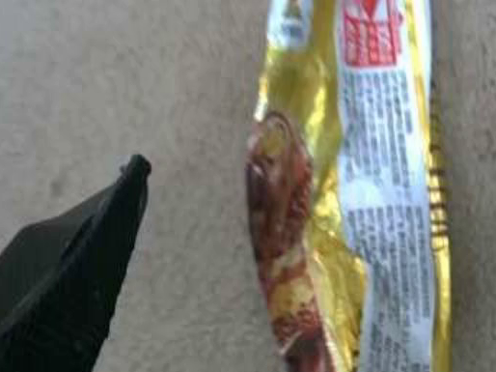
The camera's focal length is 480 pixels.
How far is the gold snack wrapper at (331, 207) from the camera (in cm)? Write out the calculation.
Real size ≈ 7.1 cm
Edge pixels: (247, 214), (446, 199)
Apparent size = √((446 − 247)² + (214 − 199)²) = 200 px
Depth = focal length × real size / apparent size = 480 × 7.1 / 200 = 17.0 cm
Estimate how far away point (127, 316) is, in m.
0.182
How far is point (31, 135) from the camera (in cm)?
20.8
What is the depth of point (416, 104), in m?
0.178
